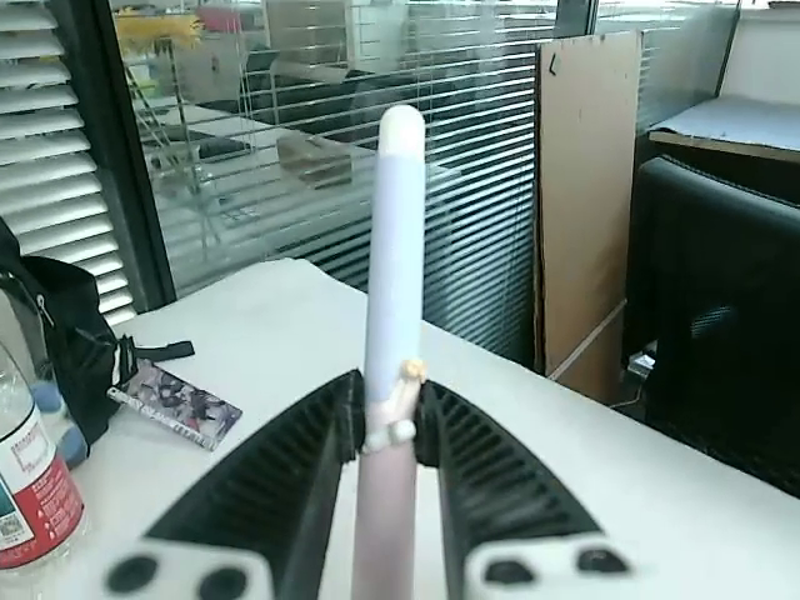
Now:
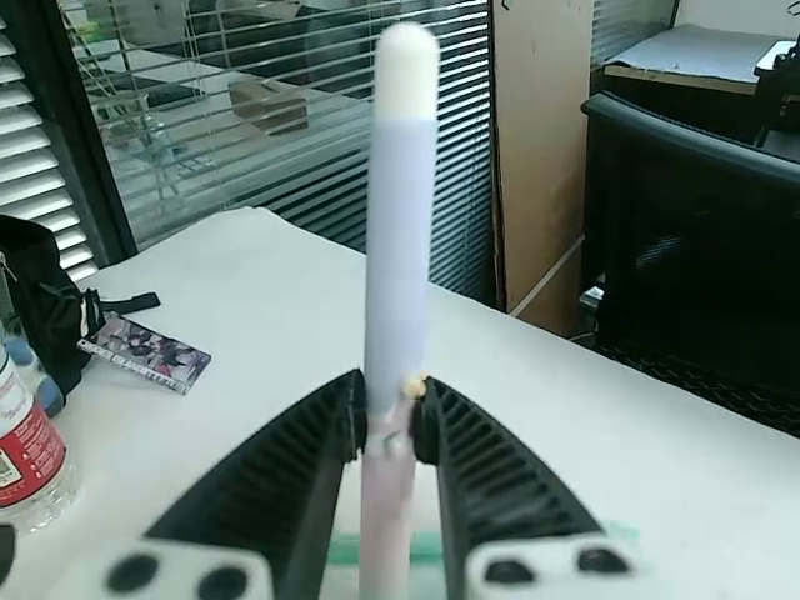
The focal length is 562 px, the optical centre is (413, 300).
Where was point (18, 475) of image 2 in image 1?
[30, 534]
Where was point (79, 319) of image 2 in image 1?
[111, 366]
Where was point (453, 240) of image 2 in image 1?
[489, 301]
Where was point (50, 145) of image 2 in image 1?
[101, 191]
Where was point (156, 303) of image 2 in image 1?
[191, 352]
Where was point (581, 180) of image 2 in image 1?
[624, 244]
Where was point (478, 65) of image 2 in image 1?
[522, 128]
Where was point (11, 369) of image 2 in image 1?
[36, 418]
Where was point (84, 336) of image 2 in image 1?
[115, 384]
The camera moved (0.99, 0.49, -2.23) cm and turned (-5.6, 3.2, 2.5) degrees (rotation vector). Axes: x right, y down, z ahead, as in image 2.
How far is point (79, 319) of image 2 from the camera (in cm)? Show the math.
Match in image 1: (111, 366)
Lens distortion: small
Corrected for the turn = (111, 366) rotated by (5.6, -3.2, -2.5) degrees = (74, 326)
Shift in y = 326 - 319 = 7 px, too small to triangulate
Depth: about 46.5 cm
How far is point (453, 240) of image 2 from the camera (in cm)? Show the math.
Match in image 1: (489, 301)
Lens distortion: small
Corrected for the turn = (489, 301) rotated by (5.6, -3.2, -2.5) degrees = (456, 243)
Shift in x = 456 - 453 = 3 px, too small to triangulate
Depth: about 123.3 cm
